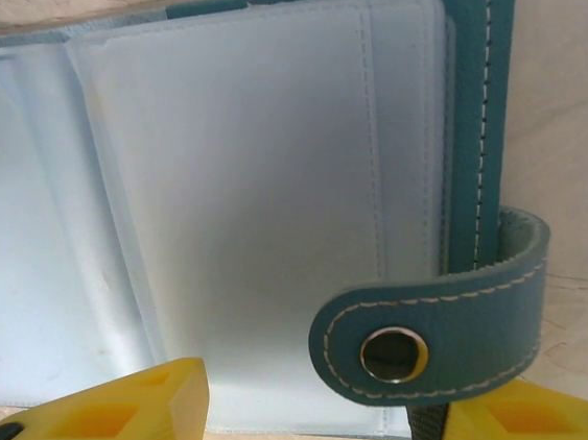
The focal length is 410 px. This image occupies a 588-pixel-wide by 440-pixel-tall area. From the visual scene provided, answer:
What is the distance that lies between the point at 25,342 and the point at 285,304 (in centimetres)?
7.9

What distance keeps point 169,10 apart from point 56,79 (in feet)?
0.095

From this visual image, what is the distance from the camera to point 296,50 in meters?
0.071

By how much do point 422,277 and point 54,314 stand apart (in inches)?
3.72

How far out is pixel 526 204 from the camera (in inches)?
3.04

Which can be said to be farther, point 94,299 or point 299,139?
point 94,299

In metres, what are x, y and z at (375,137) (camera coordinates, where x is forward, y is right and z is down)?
(0.073, 0.015, -0.015)

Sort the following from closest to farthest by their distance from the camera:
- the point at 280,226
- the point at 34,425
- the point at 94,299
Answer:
the point at 34,425, the point at 280,226, the point at 94,299

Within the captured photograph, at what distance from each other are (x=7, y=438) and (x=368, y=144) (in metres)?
0.073

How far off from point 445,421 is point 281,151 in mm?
56

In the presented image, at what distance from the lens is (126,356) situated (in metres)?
0.109

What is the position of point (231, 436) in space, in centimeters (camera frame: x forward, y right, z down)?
(12.2, -1.9, 6.5)

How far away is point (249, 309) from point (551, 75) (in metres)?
0.075

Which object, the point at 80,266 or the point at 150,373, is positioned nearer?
the point at 150,373

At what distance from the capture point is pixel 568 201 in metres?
0.075

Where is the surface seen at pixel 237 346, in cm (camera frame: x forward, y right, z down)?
(9.9, -1.4, 3.1)

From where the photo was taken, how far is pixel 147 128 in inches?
3.29

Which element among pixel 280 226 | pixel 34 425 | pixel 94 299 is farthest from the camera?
pixel 94 299

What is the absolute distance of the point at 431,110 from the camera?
0.228ft

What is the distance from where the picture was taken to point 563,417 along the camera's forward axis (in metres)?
0.061

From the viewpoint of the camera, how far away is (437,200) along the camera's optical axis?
0.075 m

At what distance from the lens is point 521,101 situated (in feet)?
0.234

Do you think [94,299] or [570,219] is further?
[94,299]
